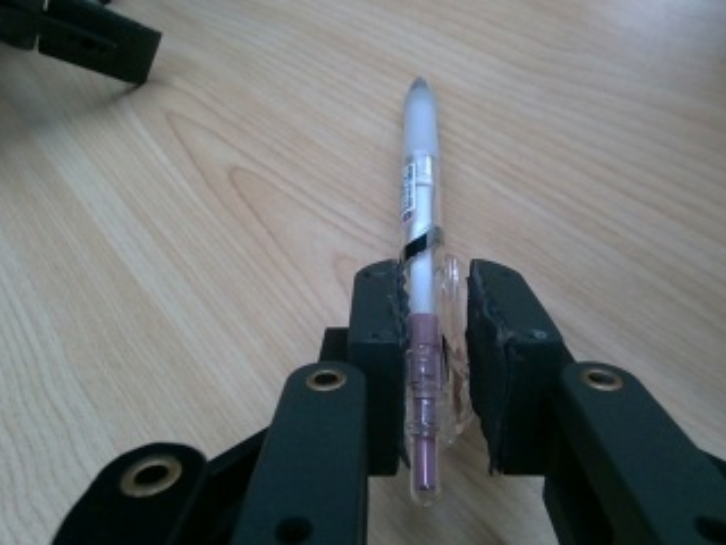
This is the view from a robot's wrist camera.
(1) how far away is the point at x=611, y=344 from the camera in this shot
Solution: 11.5 cm
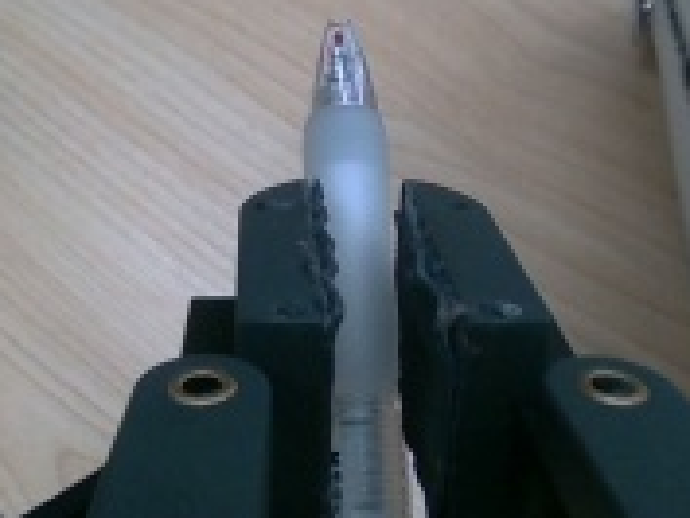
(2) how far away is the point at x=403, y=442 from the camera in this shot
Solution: 9.4 cm
